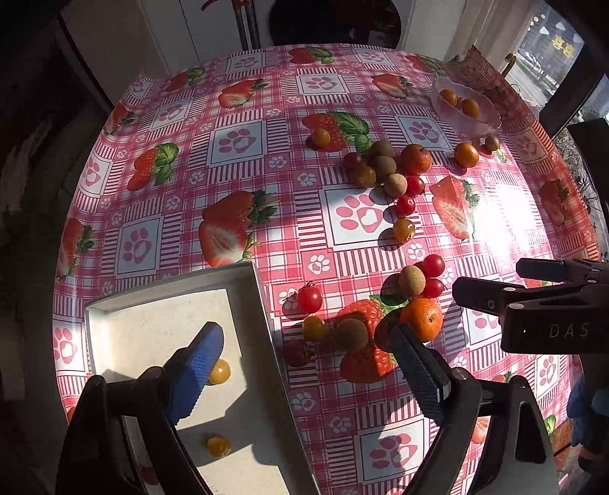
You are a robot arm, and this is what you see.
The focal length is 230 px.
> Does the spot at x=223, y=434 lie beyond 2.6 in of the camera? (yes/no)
Yes.
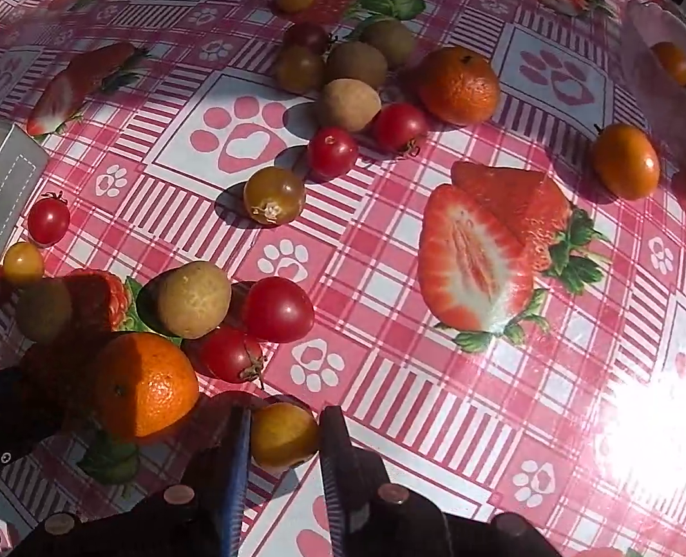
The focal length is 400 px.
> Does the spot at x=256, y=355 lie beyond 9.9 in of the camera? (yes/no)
No.
